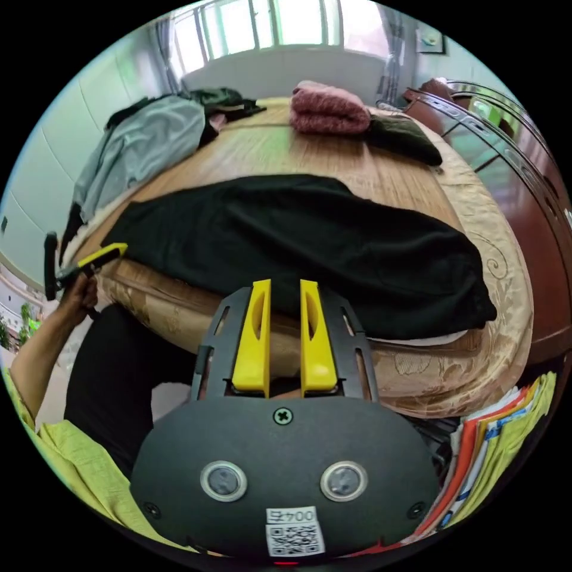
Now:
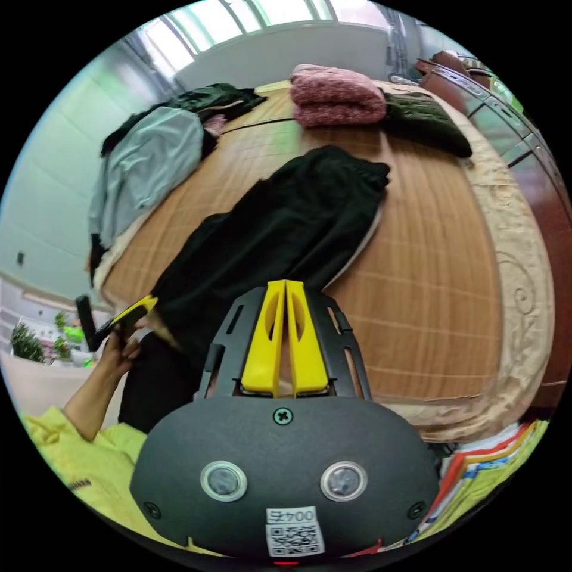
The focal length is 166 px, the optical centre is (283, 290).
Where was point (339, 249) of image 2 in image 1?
[320, 207]
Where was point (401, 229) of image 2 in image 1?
hidden
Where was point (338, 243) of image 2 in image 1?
[319, 203]
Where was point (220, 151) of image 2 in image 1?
[217, 142]
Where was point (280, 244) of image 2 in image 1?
[268, 202]
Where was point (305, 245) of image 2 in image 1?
[291, 203]
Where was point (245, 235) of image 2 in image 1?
[236, 195]
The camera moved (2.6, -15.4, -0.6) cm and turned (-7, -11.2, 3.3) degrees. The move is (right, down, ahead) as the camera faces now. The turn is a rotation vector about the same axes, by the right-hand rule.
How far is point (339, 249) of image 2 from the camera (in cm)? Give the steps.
In image 1: (320, 207)
Lens distortion: too large to triangulate
Depth by eye ≈ 30.7 cm
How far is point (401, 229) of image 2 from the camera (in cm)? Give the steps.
In image 1: hidden, so can't triangulate
Depth by eye ≈ 31.0 cm
